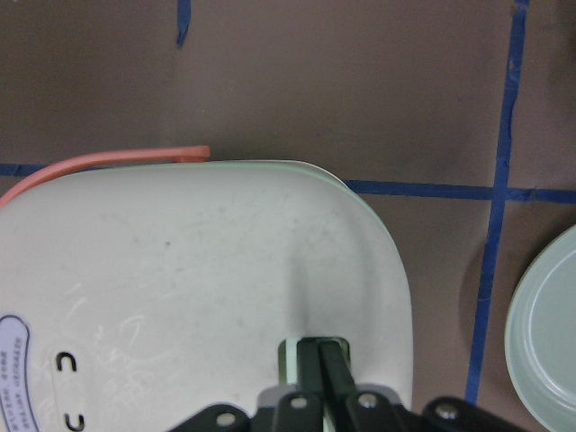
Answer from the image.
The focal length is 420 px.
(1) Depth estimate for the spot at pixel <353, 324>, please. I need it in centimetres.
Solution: The spot at pixel <353, 324> sits about 14.8 cm away.
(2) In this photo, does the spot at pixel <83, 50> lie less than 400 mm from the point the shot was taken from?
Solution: yes
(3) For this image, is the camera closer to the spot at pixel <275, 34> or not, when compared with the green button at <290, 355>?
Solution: no
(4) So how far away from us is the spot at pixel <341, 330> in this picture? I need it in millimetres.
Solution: Estimated at 148 mm.
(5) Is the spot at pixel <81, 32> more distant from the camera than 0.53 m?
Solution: no
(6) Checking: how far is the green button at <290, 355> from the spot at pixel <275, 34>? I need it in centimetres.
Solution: About 24.5 cm, straight-line.
